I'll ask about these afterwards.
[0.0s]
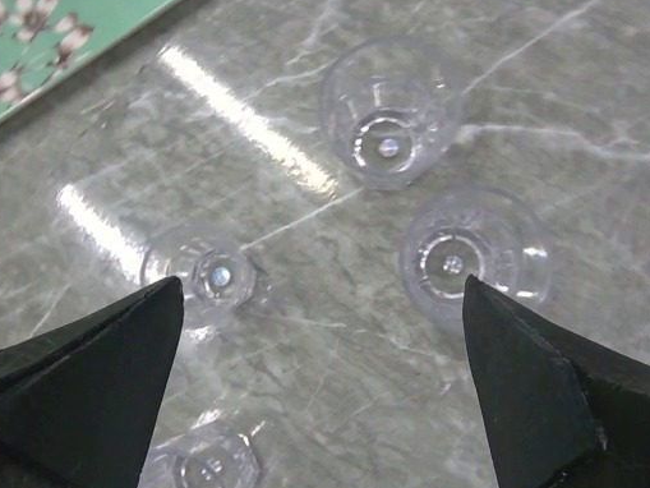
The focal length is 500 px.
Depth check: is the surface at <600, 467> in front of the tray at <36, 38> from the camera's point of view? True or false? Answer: True.
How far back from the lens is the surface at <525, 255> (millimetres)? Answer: 357 millimeters.
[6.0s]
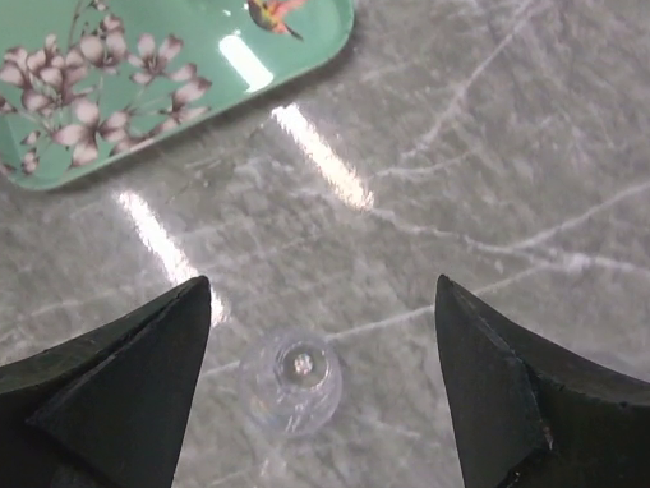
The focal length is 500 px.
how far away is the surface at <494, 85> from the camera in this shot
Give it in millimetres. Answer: 376 millimeters.
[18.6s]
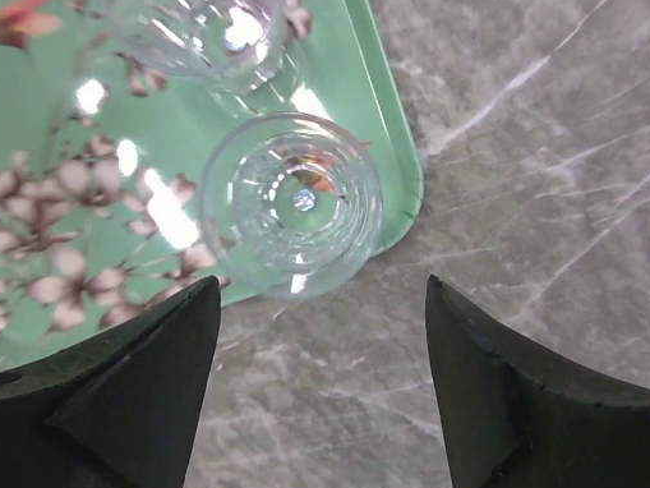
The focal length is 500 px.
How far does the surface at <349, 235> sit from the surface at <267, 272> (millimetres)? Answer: 56 millimeters.
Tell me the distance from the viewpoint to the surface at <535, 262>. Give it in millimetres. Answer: 313 millimeters.
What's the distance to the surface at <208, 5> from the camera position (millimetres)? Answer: 304 millimeters.
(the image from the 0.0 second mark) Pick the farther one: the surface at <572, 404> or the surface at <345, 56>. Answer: The surface at <345, 56>.
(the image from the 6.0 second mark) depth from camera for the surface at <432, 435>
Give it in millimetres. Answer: 359 millimeters.
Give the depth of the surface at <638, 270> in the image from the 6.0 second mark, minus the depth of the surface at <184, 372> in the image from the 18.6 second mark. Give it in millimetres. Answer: 236 millimeters.
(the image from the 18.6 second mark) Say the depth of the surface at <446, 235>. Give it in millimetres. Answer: 315 millimeters.
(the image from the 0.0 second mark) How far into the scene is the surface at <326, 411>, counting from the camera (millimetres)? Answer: 362 millimeters.
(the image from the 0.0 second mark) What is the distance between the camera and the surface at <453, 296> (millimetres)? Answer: 357 millimeters.
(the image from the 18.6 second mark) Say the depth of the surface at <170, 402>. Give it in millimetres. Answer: 108 millimeters.
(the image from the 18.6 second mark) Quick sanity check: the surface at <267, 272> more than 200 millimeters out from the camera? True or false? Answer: True.
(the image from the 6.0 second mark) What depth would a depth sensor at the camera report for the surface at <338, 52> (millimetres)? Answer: 392 millimeters.
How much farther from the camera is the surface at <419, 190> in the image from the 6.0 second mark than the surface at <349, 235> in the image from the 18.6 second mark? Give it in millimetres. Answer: 65 millimeters.
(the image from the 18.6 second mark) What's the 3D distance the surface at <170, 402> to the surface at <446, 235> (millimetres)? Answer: 237 millimeters.
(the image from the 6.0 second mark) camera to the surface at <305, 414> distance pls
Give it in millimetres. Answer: 370 millimeters.
